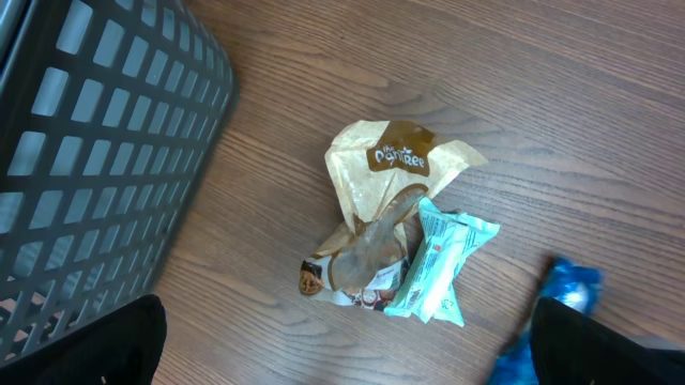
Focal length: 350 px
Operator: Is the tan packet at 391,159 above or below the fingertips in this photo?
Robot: above
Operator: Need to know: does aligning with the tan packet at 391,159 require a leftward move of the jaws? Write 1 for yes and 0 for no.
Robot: 0
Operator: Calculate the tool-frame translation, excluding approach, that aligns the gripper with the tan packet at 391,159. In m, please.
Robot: 0.042 m right and 0.037 m down
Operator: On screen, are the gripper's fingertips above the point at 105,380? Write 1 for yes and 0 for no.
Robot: 1
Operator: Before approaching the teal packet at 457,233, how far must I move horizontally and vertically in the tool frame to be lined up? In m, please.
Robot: 0.109 m right and 0.108 m down
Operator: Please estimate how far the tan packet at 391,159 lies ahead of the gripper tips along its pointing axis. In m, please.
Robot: 0.223 m
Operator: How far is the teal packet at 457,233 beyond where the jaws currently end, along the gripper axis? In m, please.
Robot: 0.212 m
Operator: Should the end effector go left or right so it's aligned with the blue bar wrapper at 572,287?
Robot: right
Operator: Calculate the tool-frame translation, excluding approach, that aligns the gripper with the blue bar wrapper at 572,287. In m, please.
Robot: 0.228 m right and 0.162 m down
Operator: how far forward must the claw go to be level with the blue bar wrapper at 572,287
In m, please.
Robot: 0.198 m
